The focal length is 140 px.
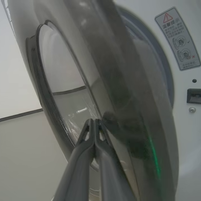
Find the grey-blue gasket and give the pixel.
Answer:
(162, 64)

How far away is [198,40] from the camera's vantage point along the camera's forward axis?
0.157m

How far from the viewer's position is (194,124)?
19.9 cm

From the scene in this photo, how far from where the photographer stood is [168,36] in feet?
0.580

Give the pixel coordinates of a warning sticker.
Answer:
(178,39)

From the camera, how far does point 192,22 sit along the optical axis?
0.152 metres

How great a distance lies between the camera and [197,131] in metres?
0.198

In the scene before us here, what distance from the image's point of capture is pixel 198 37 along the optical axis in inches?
6.13
